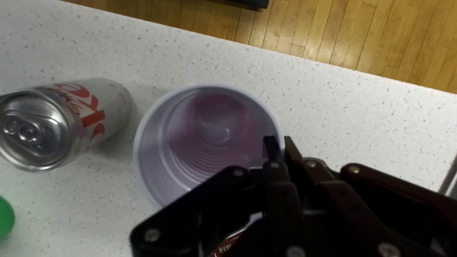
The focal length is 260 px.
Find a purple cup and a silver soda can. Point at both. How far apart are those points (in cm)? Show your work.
Purple cup: pixel (205, 126), depth ≈ 25.8 cm
Silver soda can: pixel (62, 116), depth ≈ 16.5 cm
Gap in the image plane ≈ 8.1 cm
Depth gap = 25.8 - 16.5 = 9.3 cm
Distance = sqrt(gap in the image plane^2 + depth gap^2) = sqrt(8.1^2 + 9.3^2) = 12.3 cm
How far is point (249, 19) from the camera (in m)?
1.069
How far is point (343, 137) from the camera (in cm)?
27.4
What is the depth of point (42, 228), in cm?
30.4
